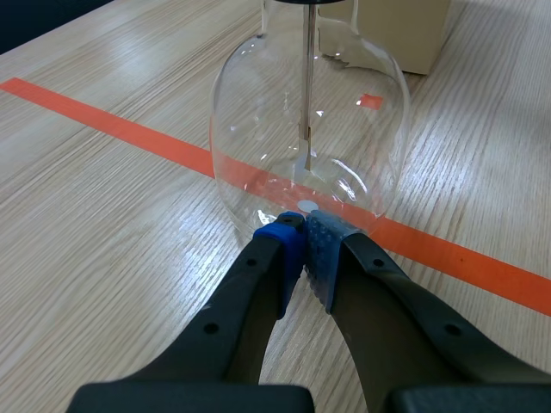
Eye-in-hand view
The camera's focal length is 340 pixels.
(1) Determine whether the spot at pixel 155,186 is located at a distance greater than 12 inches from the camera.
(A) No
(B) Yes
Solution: (A)
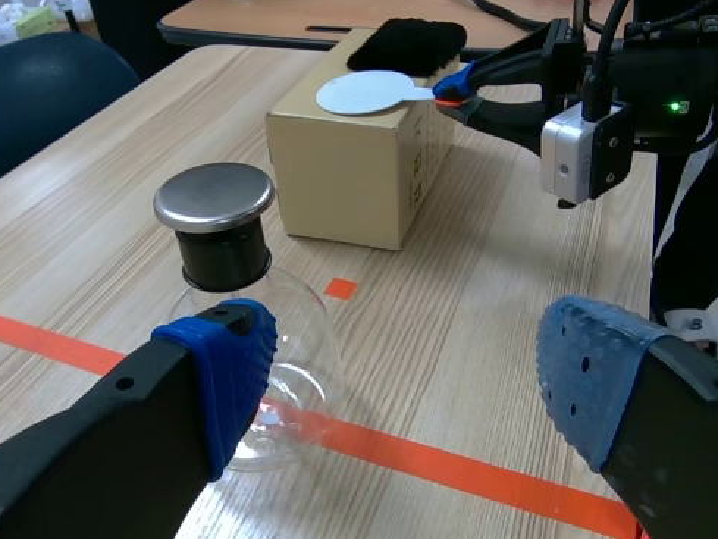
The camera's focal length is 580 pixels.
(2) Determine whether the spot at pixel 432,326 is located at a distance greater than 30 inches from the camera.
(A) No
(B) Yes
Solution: (A)
